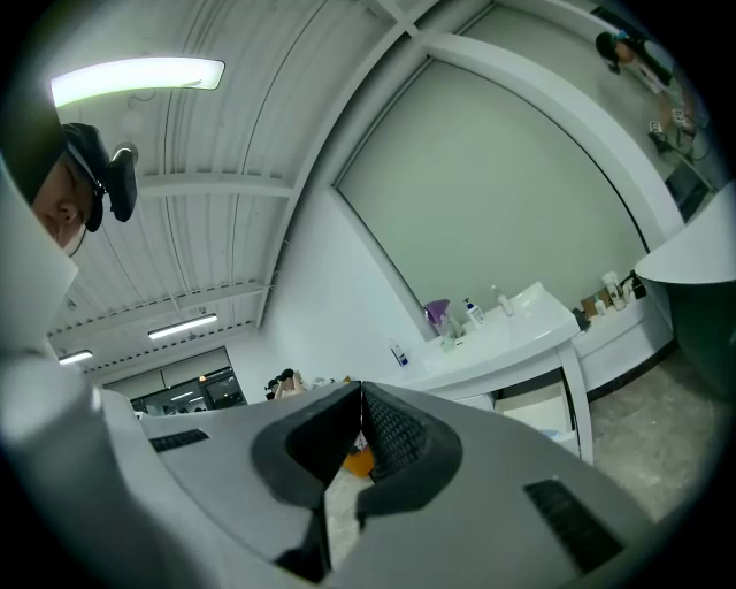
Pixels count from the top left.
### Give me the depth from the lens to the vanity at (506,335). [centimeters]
~58.5 cm

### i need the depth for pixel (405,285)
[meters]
~1.376 m

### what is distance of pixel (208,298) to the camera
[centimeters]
~228.0 cm

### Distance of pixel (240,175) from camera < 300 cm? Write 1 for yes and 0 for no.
1

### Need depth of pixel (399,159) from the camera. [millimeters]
~1149 mm

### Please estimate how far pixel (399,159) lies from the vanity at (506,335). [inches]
~55.2 in

